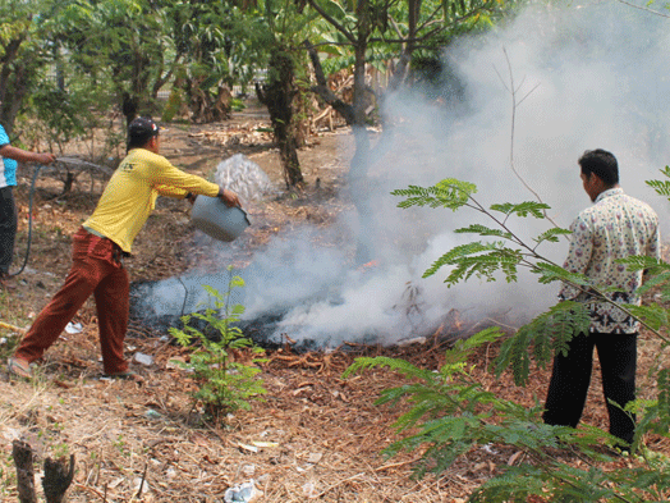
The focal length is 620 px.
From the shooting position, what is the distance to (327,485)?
3.17m

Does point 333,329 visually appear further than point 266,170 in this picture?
No

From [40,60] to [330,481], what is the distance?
6.28 meters

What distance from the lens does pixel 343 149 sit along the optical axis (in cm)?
1208

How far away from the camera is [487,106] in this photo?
8.61 metres

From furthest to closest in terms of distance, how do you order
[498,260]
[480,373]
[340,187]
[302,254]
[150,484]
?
[340,187] → [302,254] → [480,373] → [150,484] → [498,260]

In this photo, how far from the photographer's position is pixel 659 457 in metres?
3.07

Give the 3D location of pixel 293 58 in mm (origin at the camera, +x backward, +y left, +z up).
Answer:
(-7648, 513, 2381)

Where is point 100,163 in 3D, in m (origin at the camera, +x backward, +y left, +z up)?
(-8.38, 3.17, 1.19)

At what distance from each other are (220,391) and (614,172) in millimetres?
2449

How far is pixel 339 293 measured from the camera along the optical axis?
230 inches

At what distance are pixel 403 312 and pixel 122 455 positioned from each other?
9.04 feet

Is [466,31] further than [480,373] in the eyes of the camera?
Yes

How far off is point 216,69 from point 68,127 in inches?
109

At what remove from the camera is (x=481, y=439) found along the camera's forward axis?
1604 mm

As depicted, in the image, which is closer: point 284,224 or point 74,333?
point 74,333

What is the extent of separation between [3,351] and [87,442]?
1.33m

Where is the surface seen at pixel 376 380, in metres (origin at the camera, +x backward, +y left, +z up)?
(-4.43, -0.30, -0.92)

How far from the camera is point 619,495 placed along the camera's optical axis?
4.79ft

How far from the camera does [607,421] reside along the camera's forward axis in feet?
12.3

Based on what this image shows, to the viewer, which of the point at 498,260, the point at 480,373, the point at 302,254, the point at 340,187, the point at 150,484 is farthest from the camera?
the point at 340,187

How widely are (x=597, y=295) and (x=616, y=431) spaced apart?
1.72 m

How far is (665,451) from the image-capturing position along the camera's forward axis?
11.4 feet
